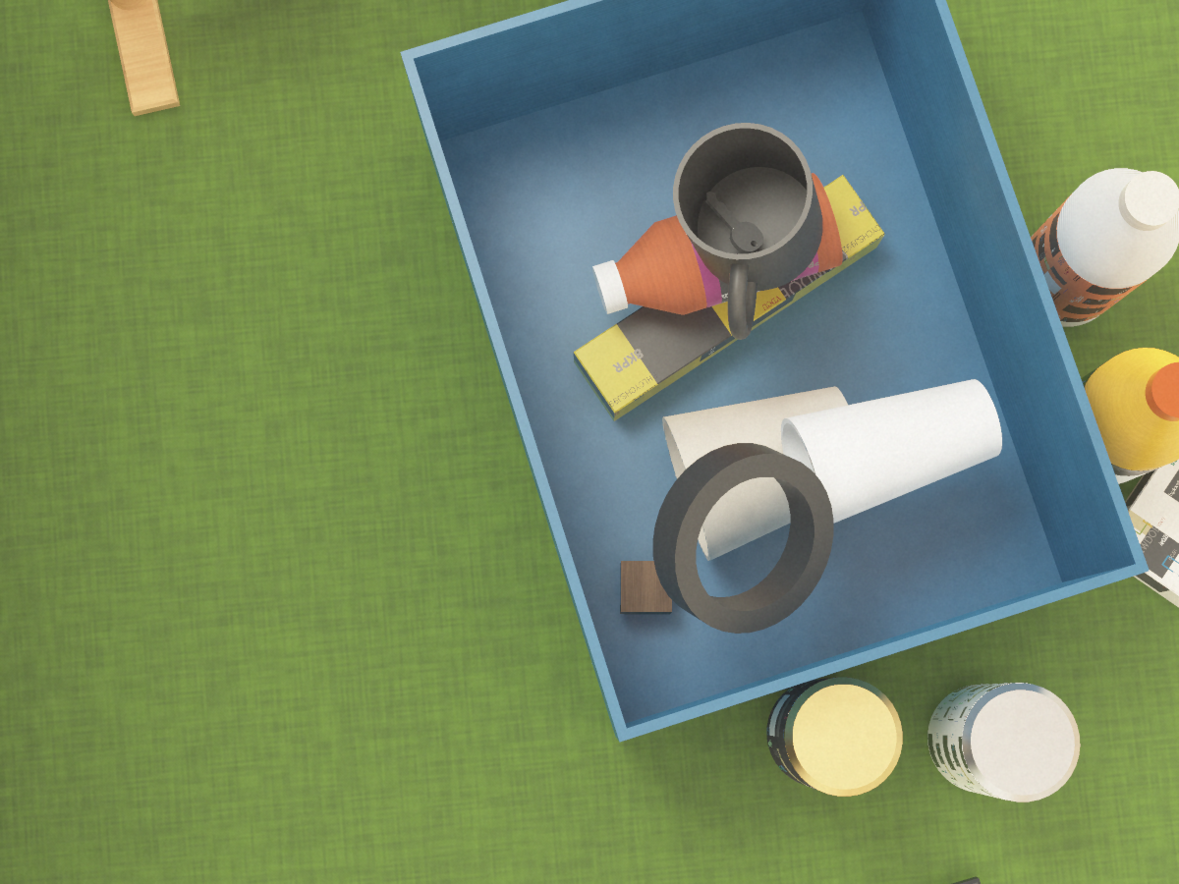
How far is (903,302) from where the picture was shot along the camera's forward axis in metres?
1.253

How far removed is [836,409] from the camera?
1.120 m

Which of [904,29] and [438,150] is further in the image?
[904,29]

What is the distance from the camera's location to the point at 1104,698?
1223mm

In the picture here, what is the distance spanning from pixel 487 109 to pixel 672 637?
1.146ft

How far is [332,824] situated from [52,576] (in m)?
0.234

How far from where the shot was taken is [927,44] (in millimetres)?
1148

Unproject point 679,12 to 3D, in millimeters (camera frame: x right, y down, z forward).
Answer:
(53, -254, 1167)

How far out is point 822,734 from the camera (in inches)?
43.29

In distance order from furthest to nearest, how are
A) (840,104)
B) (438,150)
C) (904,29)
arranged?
(840,104) > (904,29) > (438,150)

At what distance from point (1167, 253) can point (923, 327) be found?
18.2 centimetres

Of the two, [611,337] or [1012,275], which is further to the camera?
[611,337]

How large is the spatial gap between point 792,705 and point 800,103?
401mm

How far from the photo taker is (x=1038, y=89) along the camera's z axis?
4.180 ft

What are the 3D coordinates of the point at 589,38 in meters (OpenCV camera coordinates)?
(0.000, -0.238, 1.162)

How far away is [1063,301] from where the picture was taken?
1195 mm

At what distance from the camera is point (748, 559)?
1.232m
